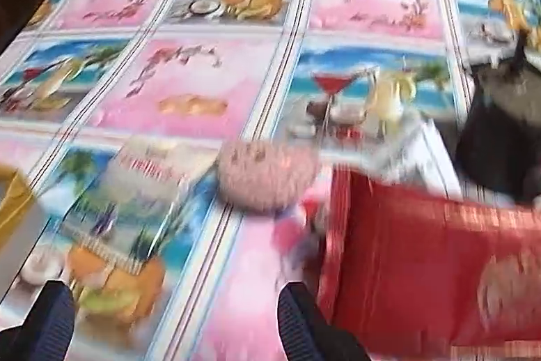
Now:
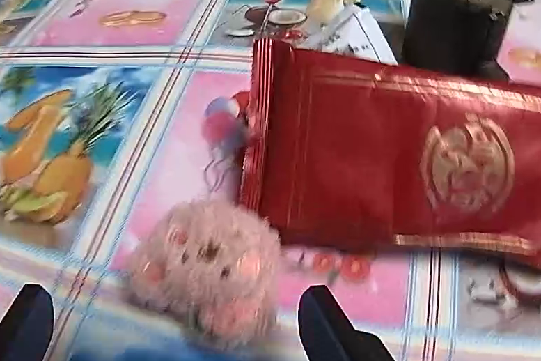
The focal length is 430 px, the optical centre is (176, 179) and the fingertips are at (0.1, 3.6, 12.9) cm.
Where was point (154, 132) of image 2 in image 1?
[226, 236]
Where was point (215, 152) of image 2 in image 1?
[284, 262]
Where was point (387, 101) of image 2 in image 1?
[454, 236]
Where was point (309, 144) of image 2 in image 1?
[382, 273]
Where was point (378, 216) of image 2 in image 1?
[437, 332]
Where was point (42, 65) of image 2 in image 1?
[102, 150]
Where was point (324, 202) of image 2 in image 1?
[391, 322]
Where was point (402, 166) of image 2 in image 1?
[462, 291]
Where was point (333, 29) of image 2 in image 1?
[399, 143]
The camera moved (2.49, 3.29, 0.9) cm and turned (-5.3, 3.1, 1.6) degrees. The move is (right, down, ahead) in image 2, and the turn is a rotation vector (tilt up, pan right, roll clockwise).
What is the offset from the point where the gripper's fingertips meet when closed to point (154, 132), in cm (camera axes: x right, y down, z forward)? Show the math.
In image 1: (226, 236)
Lens distortion: small
Without the rotation = (226, 236) rotated by (5.3, -3.1, -1.6) degrees = (203, 195)
Parallax in y = 195 - 132 = 63 px
Pixels from centre = 195 - 179 = 16 px
Depth = (focal length × move down - pixels from centre × move ahead) / parallax = (430 × 3.29 - 16 × 0.9) / 63 = (1414.7 - 14.4) / 63 = 1400.3 / 63 = 22.2 cm
Right of the camera = (x - centre x) × depth / focal length = (154 - 176) × 22.2 / 430 = -1.1 cm
Down from the camera = (y - centre y) × depth / focal length = (132 - 179) × 22.2 / 430 = -2.4 cm
From the fingertips = (right, down, depth) - fingertips = (-1.1, -2.4, 22.2) - (0.1, 3.6, 12.9) = (-1.2, -6.0, 9.3) cm
Would the fingertips close on that exact spot? no
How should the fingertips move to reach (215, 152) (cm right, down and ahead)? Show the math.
In image 1: (284, 262)
Lens distortion: small
Without the rotation = (284, 262) rotated by (5.3, -3.1, -1.6) degrees = (260, 218)
Parallax in y = 218 - 152 = 66 px
Pixels from centre = 218 - 179 = 39 px
Depth = (focal length × move down - pixels from centre × move ahead) / parallax = (430 × 3.29 - 39 × 0.9) / 66 = (1414.7 - 35.1) / 66 = 1379.6 / 66 = 20.9 cm
Right of the camera = (x - centre x) × depth / focal length = (215 - 176) × 20.9 / 430 = 1.9 cm
Down from the camera = (y - centre y) × depth / focal length = (152 - 179) × 20.9 / 430 = -1.3 cm
From the fingertips = (right, down, depth) - fingertips = (1.9, -1.3, 20.9) - (0.1, 3.6, 12.9) = (1.8, -4.9, 8.0) cm
Would the fingertips close on that exact spot? no
